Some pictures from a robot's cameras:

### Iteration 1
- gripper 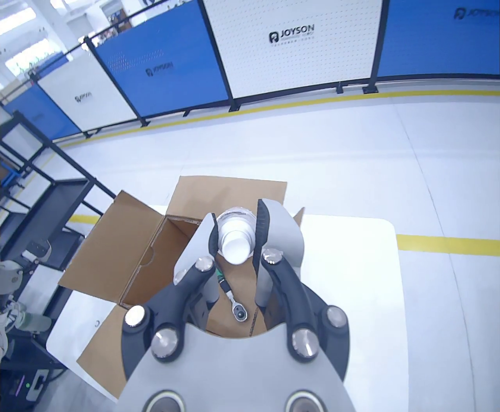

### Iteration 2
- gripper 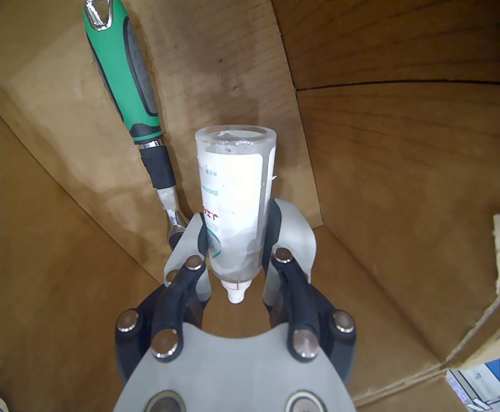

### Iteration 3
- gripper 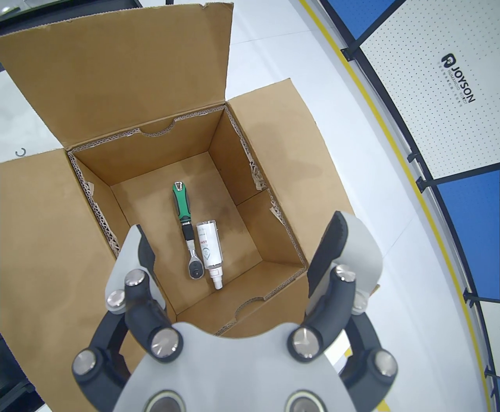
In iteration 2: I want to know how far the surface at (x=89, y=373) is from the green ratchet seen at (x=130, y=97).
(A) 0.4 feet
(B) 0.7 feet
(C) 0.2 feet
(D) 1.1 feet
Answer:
B
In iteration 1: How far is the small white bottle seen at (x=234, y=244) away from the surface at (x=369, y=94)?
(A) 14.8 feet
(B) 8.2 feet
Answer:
B
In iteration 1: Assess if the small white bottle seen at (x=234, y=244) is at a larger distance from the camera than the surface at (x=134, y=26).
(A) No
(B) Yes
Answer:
A
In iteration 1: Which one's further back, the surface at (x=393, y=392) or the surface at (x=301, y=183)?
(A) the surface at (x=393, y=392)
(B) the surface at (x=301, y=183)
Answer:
B
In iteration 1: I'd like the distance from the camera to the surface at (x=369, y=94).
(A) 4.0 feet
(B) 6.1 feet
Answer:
B
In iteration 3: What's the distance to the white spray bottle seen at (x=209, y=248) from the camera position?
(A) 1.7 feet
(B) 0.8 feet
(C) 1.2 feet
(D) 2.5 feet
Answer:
C
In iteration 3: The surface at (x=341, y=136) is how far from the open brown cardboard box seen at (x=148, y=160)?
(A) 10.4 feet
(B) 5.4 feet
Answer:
B
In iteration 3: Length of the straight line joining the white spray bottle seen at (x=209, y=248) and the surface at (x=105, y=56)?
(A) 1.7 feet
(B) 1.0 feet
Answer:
B
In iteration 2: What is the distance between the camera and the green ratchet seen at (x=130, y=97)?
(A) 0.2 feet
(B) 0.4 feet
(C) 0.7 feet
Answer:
B
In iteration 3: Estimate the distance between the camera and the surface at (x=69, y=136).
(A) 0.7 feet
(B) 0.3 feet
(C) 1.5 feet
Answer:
A
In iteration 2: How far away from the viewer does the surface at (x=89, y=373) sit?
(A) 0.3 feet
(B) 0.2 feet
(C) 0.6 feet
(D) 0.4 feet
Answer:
D
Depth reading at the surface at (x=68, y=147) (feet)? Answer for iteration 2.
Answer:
0.5 feet
